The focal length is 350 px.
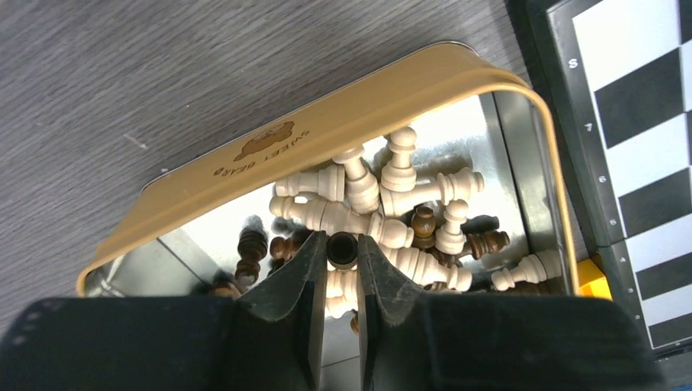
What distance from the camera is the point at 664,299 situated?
0.22 meters

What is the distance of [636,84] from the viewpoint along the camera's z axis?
0.14m

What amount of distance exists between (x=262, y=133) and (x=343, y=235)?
0.06 meters

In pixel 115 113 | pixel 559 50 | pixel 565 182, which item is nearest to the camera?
pixel 559 50

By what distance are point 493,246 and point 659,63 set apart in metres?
0.10

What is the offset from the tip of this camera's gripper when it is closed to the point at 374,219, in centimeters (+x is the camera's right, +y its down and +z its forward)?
(1.6, -0.8, 1.2)

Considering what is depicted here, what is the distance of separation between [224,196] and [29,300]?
0.664 ft

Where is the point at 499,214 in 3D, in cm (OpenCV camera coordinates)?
(8.4, 1.0, 19.3)

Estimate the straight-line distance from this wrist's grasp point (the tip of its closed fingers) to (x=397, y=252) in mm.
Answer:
40

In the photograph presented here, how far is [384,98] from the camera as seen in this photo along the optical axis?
11.7 cm

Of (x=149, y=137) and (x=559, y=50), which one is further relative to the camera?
(x=149, y=137)

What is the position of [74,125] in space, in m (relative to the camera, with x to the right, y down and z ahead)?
(-0.122, -0.032, 0.157)

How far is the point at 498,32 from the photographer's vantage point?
5.63 inches

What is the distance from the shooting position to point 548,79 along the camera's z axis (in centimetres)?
14.3

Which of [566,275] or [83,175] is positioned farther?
[83,175]

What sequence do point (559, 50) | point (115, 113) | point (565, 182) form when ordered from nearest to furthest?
point (559, 50) → point (115, 113) → point (565, 182)

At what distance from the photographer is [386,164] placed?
0.16m

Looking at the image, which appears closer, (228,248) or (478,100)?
(478,100)

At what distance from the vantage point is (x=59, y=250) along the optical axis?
0.649 ft

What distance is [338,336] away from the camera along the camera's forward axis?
0.25 metres

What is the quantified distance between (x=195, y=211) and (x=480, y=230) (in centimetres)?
15.0

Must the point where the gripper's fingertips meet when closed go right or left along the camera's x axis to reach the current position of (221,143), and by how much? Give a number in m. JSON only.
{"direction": "left", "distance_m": 0.055}

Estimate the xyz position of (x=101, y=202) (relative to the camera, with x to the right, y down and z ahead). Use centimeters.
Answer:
(-12.6, 0.3, 18.1)

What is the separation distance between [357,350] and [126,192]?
184 millimetres

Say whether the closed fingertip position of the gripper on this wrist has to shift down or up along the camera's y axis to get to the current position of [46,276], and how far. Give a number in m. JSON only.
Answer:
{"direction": "down", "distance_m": 0.030}

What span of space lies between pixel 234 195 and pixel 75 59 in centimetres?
9.7

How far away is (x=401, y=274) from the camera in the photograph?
0.10 meters
